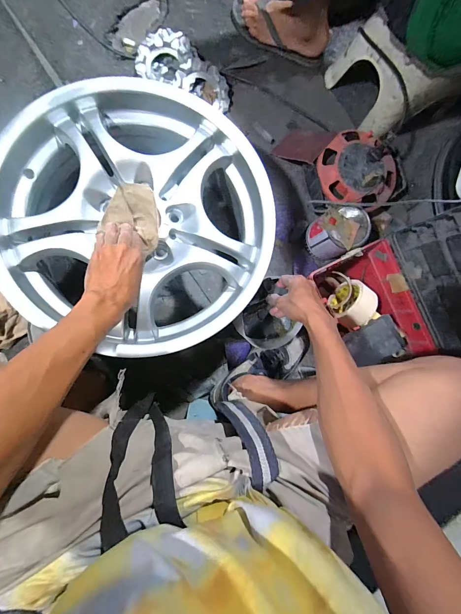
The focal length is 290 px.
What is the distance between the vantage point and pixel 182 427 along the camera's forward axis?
0.419m

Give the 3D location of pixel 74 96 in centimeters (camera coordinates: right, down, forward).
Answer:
(-25.5, -34.4, 48.0)

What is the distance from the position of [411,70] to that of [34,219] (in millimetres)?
770

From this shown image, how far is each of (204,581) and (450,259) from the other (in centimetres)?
58.5

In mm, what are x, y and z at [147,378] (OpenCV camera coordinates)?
(-191, 163, 675)

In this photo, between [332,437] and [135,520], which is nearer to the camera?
[135,520]

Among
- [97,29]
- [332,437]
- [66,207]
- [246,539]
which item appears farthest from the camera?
[97,29]

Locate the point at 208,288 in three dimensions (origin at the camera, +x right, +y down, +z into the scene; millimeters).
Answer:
(-52, -45, 703)

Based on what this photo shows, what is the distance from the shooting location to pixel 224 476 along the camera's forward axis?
0.345 metres

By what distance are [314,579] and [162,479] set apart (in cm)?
17.1

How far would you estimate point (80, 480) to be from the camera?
0.317 m

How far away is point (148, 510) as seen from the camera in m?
0.313

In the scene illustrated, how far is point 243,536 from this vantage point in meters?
0.296

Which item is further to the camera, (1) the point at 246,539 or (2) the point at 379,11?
(2) the point at 379,11

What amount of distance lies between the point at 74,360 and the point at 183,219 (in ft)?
1.050

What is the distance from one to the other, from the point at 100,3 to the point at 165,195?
55.3cm

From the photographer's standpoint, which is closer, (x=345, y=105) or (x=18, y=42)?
(x=18, y=42)

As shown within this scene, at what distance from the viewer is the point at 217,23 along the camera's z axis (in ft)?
2.414

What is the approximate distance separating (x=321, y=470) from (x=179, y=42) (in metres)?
0.894

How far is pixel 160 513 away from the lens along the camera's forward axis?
1.002ft

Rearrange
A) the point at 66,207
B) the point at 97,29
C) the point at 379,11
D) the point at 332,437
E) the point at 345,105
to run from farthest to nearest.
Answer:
the point at 345,105 > the point at 97,29 > the point at 379,11 > the point at 66,207 > the point at 332,437

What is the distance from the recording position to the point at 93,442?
35.7cm

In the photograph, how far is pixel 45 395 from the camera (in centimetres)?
27.7
